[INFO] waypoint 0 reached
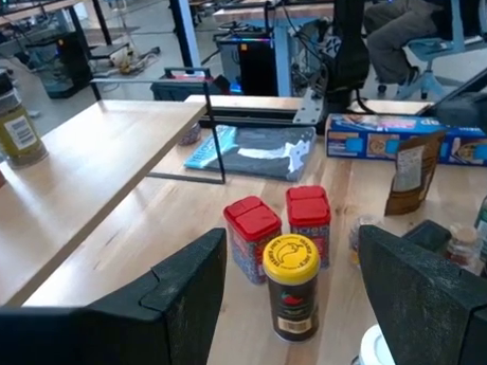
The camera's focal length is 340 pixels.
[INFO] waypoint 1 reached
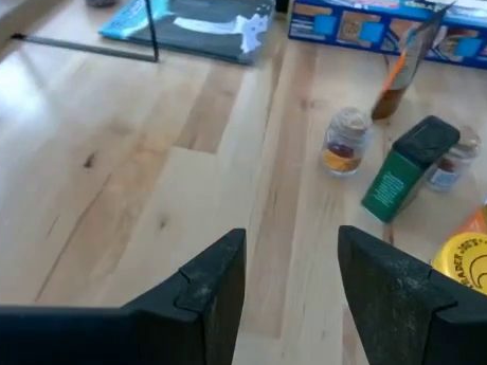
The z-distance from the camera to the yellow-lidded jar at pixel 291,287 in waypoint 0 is 29.2 cm.
